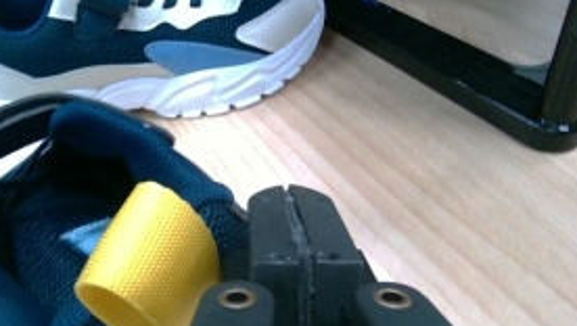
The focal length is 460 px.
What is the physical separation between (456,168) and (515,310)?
0.07 metres

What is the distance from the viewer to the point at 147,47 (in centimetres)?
24.2

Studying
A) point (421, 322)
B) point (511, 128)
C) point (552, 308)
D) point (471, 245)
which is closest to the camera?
point (421, 322)

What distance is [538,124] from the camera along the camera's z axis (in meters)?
0.21

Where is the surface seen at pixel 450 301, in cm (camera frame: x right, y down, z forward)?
(5.9, 5.1, 16.9)

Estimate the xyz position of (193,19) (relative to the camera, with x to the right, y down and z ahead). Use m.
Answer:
(-0.052, -0.076, 0.246)

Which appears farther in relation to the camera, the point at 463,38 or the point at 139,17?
the point at 463,38

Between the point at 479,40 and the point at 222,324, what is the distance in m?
0.26

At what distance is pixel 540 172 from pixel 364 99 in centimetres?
9.3

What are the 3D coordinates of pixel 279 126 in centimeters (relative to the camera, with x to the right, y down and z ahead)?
(-0.6, -2.0, 25.4)

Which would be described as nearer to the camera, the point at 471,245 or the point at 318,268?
the point at 318,268

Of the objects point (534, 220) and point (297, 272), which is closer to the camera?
point (297, 272)

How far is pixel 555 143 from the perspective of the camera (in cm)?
20.5

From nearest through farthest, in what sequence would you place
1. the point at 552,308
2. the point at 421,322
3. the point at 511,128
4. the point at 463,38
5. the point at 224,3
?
the point at 421,322 → the point at 552,308 → the point at 511,128 → the point at 224,3 → the point at 463,38

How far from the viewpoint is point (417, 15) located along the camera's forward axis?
1.003ft

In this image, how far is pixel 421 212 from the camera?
0.20 m

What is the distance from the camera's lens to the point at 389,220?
0.651ft

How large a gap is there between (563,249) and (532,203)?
0.02m

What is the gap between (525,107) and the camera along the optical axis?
8.46 inches

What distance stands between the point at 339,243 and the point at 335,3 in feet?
0.84

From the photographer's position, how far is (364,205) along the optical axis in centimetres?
20.6

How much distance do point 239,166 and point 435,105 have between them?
0.11 metres

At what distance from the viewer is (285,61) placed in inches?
10.48
